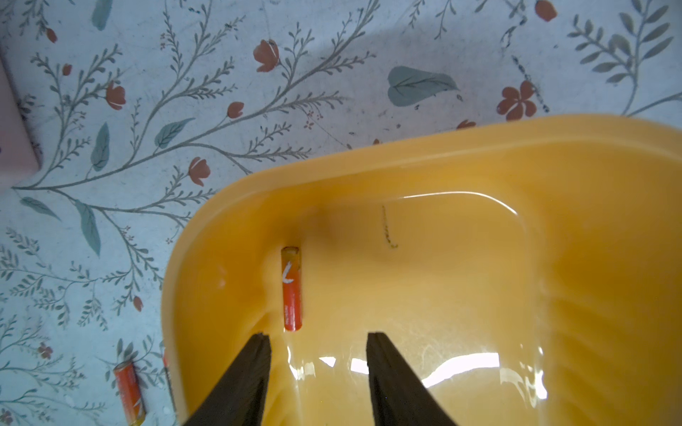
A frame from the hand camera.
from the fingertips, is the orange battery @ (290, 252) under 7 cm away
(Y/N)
Y
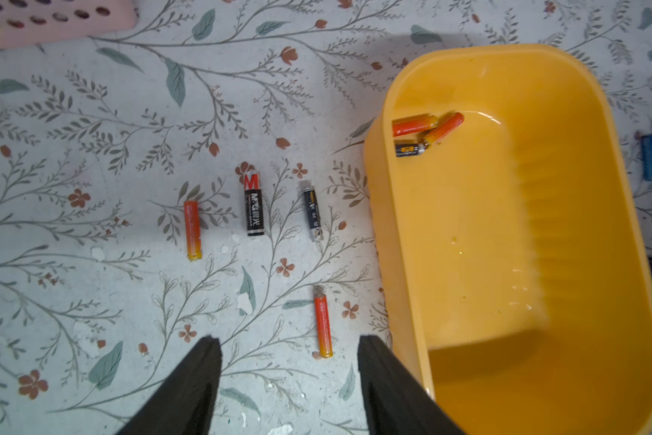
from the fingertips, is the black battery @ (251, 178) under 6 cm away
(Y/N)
N
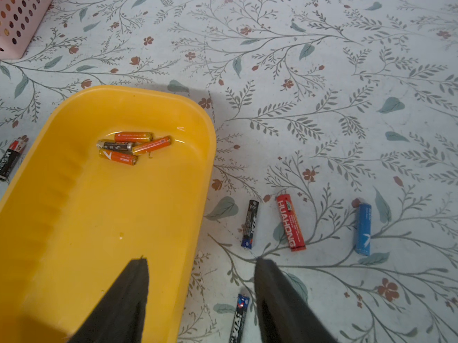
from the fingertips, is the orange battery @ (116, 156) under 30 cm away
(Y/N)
Y
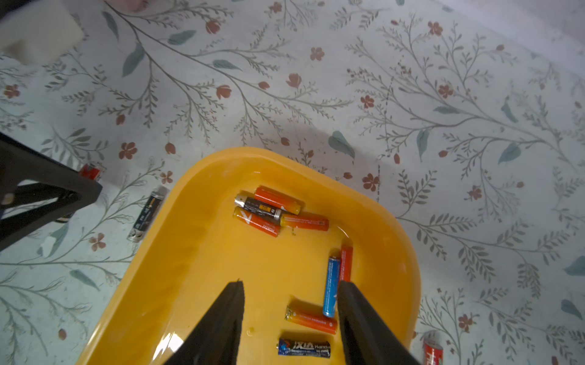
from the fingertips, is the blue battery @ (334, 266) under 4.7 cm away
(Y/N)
N
